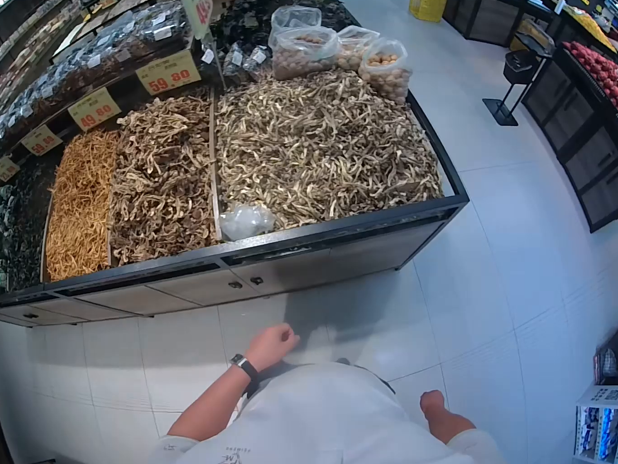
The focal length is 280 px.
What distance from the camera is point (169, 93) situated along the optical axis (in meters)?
0.883

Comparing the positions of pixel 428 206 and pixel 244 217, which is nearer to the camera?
pixel 244 217

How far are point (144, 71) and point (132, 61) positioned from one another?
0.218 feet

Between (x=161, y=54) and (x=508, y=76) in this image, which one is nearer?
(x=161, y=54)

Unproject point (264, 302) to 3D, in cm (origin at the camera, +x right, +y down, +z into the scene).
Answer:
(-25.6, 40.3, 154.7)

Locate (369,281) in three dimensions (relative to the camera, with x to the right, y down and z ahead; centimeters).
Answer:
(36.2, 29.5, 161.2)

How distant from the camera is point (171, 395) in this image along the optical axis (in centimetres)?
135.2

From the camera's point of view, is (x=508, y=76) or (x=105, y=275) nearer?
(x=105, y=275)

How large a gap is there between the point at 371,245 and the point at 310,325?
0.692 meters

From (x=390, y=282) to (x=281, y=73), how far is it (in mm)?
1276

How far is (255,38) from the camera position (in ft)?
3.234

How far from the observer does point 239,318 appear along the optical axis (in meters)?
1.522

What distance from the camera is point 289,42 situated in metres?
0.727

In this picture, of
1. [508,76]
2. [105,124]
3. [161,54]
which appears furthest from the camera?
[508,76]

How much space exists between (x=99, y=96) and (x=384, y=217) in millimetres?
1120

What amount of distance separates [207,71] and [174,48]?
195 mm

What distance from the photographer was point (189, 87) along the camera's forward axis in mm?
960

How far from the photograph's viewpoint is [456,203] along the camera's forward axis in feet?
2.707

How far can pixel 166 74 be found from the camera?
2.521 ft

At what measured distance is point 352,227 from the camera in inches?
33.38

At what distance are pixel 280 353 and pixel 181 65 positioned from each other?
932 mm

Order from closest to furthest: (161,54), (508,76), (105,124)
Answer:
(161,54) < (105,124) < (508,76)

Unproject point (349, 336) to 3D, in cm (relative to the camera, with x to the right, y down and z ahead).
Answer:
(22.3, 57.4, 144.3)
